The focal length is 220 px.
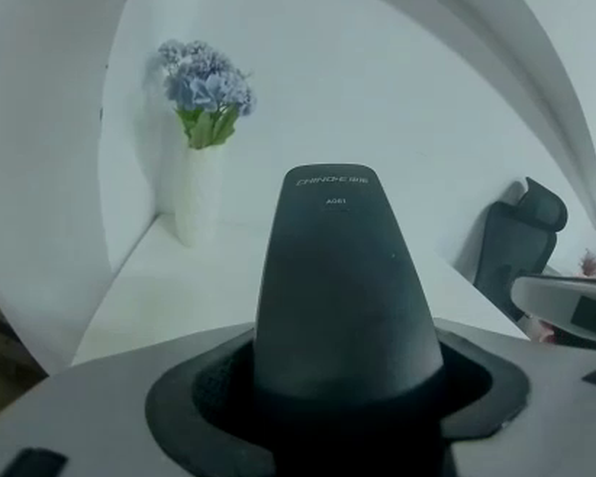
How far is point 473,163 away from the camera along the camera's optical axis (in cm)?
51.0

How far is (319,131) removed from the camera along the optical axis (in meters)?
0.417

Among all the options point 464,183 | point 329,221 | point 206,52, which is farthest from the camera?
point 464,183

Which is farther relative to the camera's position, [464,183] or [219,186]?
[464,183]

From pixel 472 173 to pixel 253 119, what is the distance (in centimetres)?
64.8

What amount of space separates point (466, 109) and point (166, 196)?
2.498ft

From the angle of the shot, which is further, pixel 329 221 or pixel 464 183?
pixel 464 183

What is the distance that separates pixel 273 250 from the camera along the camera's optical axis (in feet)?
0.327

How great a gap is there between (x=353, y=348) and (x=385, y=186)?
20.10 inches

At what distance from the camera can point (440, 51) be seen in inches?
13.10

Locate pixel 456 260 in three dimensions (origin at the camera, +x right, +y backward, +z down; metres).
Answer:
(0.618, -0.729, 0.102)

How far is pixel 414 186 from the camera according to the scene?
52.1cm

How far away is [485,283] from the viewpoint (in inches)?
26.06

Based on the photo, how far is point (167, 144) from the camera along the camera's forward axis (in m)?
0.368

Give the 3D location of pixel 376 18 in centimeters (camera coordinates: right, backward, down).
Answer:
(13.8, -29.4, -44.7)

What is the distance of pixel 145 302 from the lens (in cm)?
27.3

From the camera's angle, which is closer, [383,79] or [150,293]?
[150,293]

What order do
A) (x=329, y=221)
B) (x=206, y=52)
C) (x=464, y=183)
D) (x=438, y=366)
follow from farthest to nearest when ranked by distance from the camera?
(x=464, y=183) > (x=206, y=52) > (x=329, y=221) > (x=438, y=366)

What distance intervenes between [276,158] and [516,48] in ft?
2.546

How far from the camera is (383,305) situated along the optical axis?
0.078 metres

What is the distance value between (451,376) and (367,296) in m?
0.045

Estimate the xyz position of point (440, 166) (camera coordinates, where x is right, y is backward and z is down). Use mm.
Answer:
(388, -499, -198)

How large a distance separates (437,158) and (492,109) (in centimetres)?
26.4
